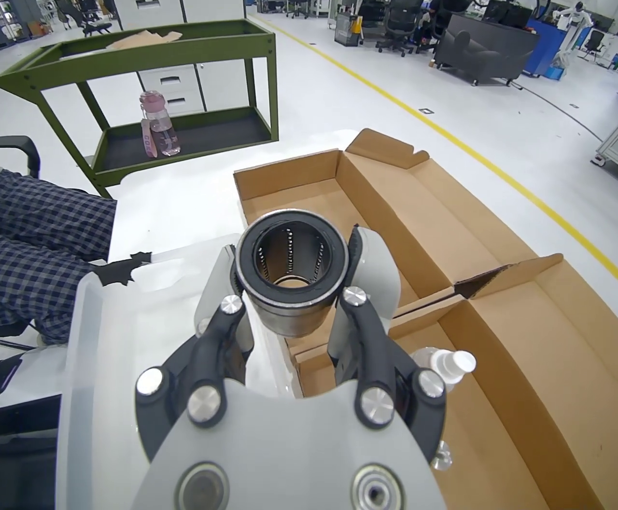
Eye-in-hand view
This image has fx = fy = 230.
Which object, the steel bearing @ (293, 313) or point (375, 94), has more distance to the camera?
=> point (375, 94)
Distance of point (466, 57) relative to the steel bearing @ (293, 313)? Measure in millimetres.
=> 4045 millimetres
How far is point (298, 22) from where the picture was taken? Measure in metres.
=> 4.735 metres
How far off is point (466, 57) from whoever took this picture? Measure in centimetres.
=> 261.6 centimetres
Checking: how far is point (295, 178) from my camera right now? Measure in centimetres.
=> 46.2 centimetres
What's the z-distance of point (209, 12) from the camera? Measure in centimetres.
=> 124.0 centimetres
